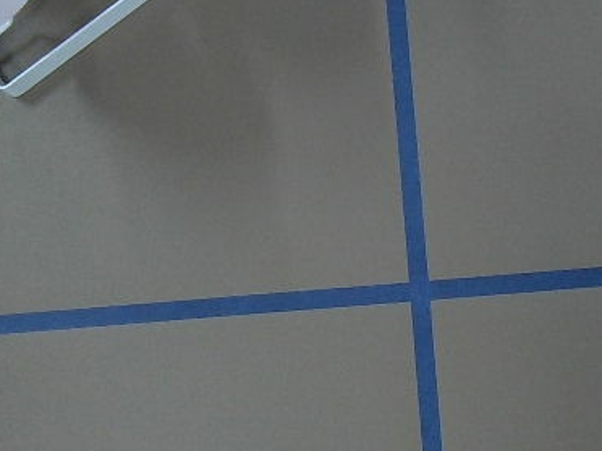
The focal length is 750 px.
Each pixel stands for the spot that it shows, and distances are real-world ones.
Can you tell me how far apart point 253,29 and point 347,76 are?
2.17 inches

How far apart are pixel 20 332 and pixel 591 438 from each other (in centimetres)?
29.7

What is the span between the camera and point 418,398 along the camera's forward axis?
14.61 inches

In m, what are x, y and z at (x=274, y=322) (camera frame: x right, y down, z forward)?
(-0.014, 0.050, 0.386)

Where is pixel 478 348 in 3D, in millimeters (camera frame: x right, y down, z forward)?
(89, 62, 369)

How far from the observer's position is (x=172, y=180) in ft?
1.318

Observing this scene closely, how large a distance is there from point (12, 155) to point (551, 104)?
0.282 m

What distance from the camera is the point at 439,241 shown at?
1.241 ft

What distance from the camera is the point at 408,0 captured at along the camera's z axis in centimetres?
39.4

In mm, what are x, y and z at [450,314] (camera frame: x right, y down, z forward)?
(75, 45, 373)

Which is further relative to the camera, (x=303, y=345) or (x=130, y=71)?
(x=130, y=71)

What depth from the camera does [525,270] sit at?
1.215ft

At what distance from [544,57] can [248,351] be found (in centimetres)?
21.4

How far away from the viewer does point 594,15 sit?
14.92 inches

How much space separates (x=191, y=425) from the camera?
387mm

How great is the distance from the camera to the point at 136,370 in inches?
15.51

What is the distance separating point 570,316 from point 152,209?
0.221 meters

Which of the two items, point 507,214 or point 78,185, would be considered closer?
point 507,214

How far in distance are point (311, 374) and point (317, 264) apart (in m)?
0.056

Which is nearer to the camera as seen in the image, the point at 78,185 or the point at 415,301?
the point at 415,301

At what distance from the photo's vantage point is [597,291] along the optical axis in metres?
0.364
